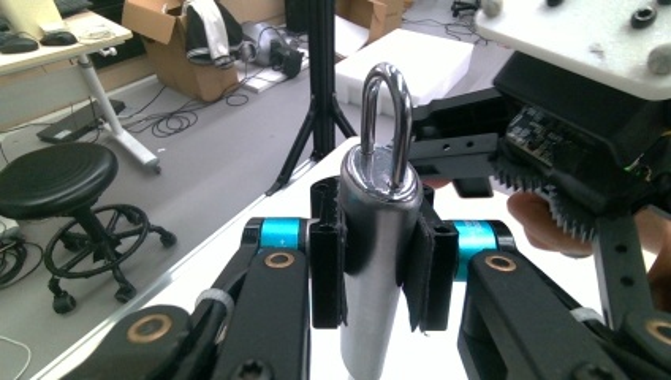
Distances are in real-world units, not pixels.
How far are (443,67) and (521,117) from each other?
212.7cm

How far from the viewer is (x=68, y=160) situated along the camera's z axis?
101.5 centimetres

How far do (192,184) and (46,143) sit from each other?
0.960 metres

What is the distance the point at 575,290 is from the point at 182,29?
6.507ft

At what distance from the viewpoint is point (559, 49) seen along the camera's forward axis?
0.086 metres

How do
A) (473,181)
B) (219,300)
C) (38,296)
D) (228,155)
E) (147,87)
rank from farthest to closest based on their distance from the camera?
1. (147,87)
2. (228,155)
3. (38,296)
4. (473,181)
5. (219,300)

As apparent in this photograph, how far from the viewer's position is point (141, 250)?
1.305 meters

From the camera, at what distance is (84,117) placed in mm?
1948

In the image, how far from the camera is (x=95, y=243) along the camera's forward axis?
3.765 feet

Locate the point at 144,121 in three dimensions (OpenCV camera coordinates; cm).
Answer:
(-110.4, -39.3, 198.6)

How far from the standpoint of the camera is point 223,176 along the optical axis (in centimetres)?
162.2

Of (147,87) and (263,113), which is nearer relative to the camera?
(263,113)

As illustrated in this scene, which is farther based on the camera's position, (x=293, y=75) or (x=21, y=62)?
(x=293, y=75)

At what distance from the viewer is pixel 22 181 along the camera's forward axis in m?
0.945

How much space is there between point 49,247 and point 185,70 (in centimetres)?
125.9

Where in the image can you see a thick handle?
(379, 236)

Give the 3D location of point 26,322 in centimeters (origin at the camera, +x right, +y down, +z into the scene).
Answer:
(-99.4, 43.1, 109.8)

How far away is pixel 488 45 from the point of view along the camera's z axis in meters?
2.879
